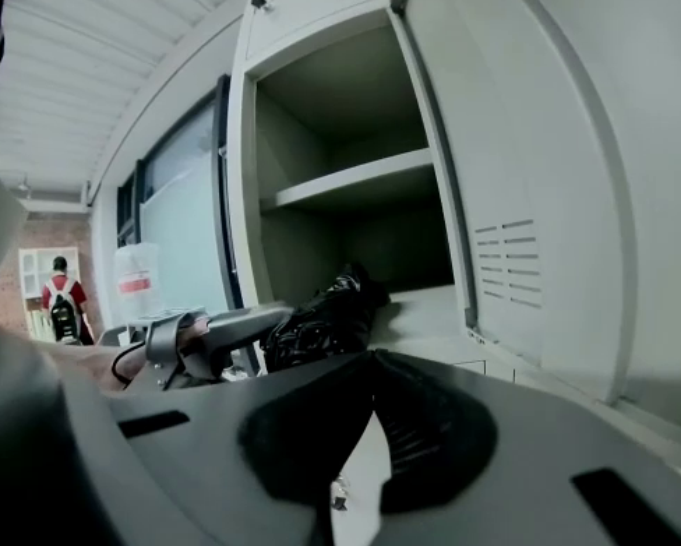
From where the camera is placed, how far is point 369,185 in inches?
10.77

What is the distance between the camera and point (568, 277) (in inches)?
2.67

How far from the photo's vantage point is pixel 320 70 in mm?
262

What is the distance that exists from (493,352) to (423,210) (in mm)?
466

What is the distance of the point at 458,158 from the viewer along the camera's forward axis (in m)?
0.15

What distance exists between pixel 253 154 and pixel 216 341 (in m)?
0.25

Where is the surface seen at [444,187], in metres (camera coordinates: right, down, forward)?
(0.097, -0.079, 0.171)

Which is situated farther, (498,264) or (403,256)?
(403,256)

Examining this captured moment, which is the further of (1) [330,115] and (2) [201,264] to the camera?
(2) [201,264]

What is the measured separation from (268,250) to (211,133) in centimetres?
181.0

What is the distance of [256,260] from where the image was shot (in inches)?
10.82

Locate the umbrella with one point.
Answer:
(324, 313)

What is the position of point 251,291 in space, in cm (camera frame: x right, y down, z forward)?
(-11.5, 2.5, 27.3)

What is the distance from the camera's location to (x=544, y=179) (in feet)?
0.23

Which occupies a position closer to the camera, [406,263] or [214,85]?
[406,263]

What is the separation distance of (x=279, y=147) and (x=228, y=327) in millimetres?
321

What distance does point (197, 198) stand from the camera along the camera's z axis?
59.29 inches

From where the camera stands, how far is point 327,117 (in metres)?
0.42
